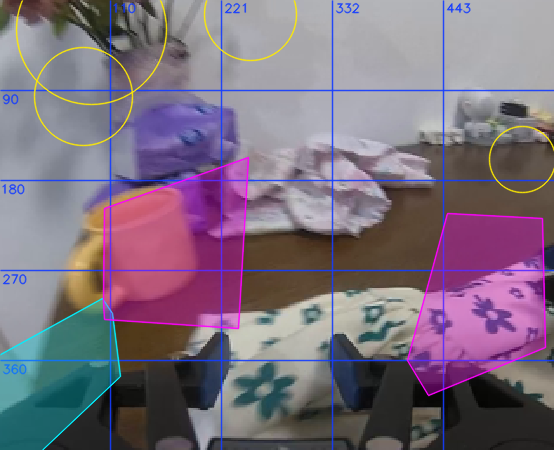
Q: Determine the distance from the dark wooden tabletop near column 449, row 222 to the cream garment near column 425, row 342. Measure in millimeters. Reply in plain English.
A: About 256 mm, straight-line.
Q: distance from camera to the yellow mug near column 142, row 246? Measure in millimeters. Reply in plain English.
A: Looks like 287 mm.
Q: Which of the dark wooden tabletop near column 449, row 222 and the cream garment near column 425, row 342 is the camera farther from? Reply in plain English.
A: The farther one is the dark wooden tabletop.
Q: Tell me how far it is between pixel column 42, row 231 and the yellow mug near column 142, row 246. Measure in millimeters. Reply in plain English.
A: It comes to 443 mm.
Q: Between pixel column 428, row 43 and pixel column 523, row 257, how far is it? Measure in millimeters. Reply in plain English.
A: Straight line: 570 mm.
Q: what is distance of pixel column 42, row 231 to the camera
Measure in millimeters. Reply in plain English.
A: The depth is 577 mm.
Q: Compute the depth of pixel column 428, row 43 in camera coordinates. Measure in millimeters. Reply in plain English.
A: Roughly 663 mm.
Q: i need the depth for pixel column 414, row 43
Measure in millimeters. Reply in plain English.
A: Approximately 656 mm.
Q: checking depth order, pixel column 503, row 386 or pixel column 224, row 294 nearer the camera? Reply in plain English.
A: Pixel column 503, row 386 is the nearer one.
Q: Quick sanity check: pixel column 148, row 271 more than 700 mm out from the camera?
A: No
